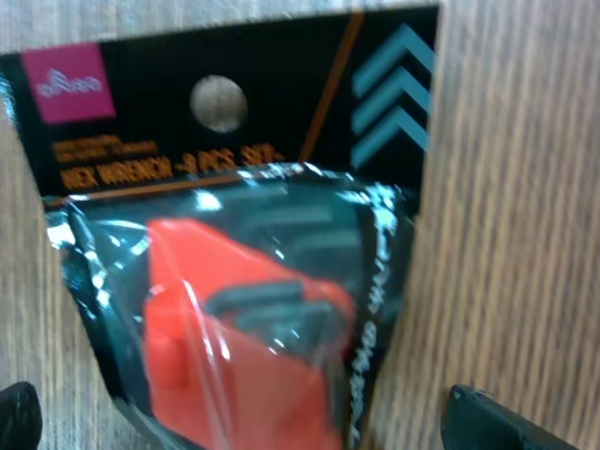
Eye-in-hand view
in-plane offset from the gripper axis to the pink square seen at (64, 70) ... left by 1.3 inches; up by 2.6 inches
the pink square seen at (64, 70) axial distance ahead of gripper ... 0.6 inches
